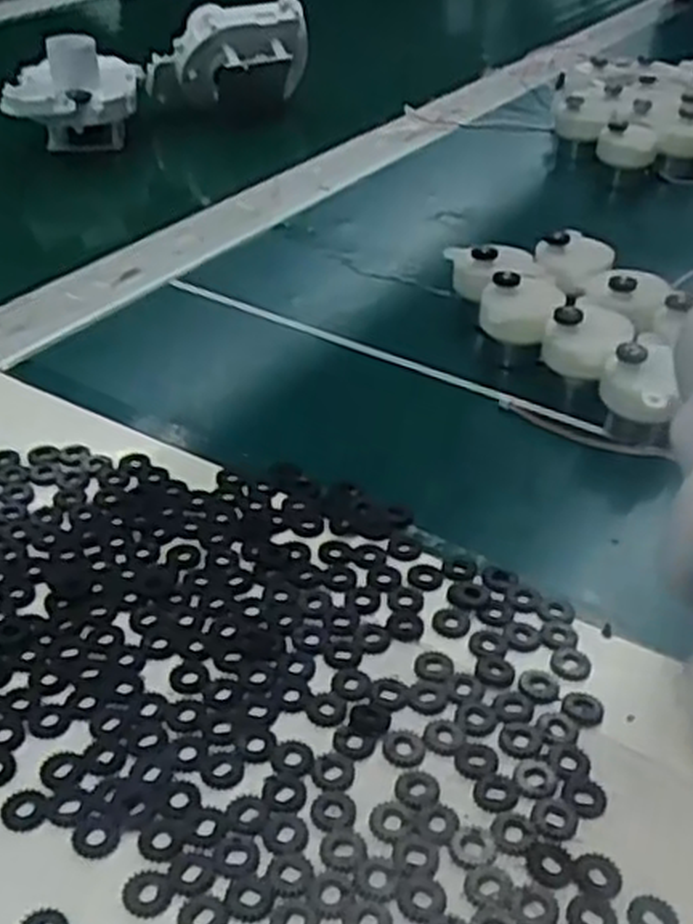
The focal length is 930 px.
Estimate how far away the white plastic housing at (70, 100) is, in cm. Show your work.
Endpoints: (0, 93), (138, 93)
Actual size ≈ 8.0 cm
Size in pixels = 138 - 0 = 138 px
Distance = focal length · actual size / size in pixels = 930 · 8.0 / 138 = 53.9 cm
